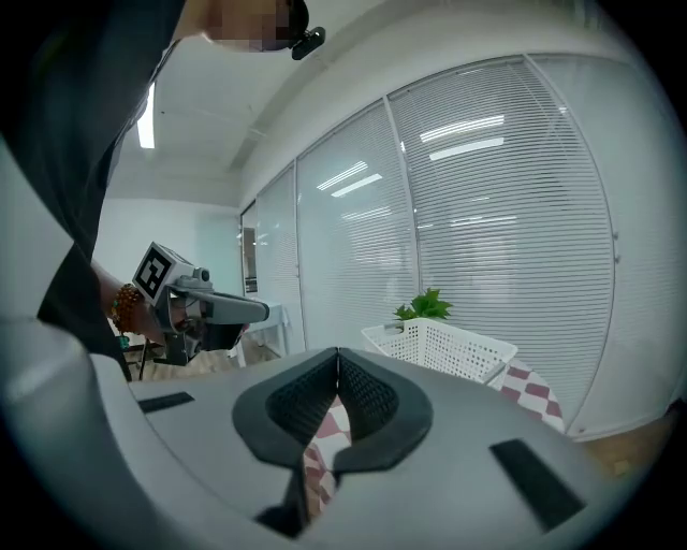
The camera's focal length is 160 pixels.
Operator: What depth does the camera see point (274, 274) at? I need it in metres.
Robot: roughly 1.949 metres
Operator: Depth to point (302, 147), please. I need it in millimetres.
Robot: roughly 1504 millimetres
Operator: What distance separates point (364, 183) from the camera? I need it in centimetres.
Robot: roughly 105.7 centimetres
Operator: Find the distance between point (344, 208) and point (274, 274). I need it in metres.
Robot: roughly 1.261 metres
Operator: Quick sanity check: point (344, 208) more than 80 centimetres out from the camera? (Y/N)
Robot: Y
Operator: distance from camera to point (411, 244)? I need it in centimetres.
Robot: roughly 86.7 centimetres
